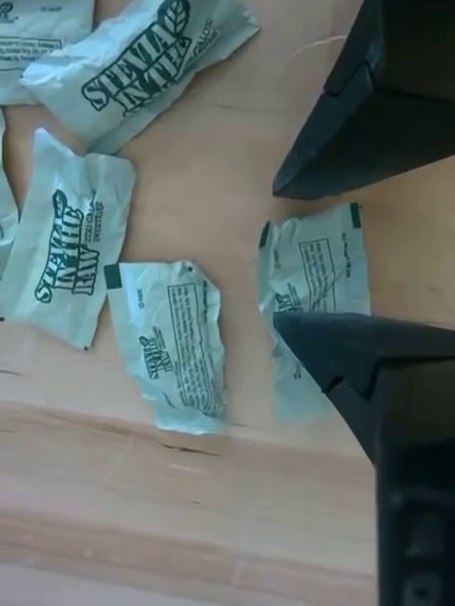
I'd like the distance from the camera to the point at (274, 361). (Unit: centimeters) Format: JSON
{"estimate_cm": 12.1}
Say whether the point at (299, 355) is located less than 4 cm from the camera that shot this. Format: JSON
{"estimate": false}
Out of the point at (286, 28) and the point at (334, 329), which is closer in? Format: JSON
{"estimate": "point at (334, 329)"}
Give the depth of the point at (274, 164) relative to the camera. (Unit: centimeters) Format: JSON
{"estimate_cm": 10.6}
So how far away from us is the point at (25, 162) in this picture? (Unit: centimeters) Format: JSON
{"estimate_cm": 11.3}
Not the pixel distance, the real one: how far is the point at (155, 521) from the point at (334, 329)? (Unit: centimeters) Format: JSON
{"estimate_cm": 10.7}
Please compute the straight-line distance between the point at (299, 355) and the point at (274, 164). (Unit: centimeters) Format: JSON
{"estimate_cm": 5.1}
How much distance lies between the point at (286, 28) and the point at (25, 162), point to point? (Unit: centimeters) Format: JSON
{"estimate_cm": 7.8}
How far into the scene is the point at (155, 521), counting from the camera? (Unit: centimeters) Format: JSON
{"estimate_cm": 14.4}
